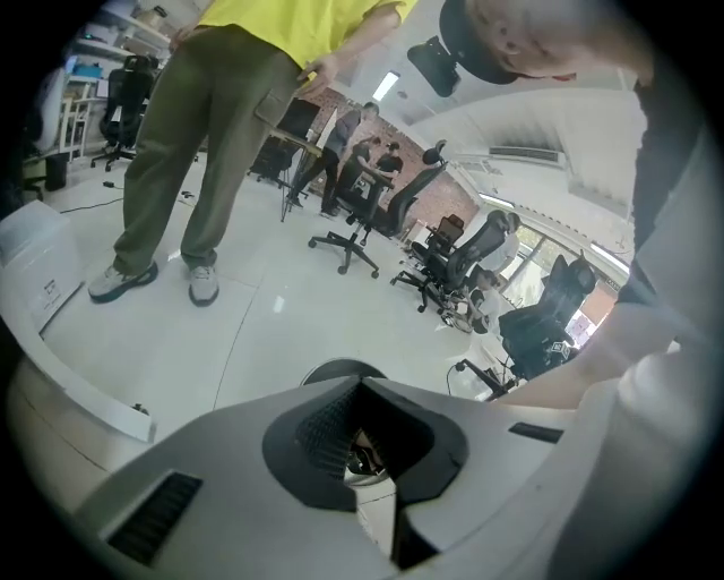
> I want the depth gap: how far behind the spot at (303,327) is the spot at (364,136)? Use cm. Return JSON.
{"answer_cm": 244.6}
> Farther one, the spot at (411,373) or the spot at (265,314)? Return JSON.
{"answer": "spot at (411,373)"}
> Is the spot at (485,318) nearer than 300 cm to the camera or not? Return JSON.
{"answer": true}
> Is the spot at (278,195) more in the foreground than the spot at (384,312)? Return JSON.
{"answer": false}
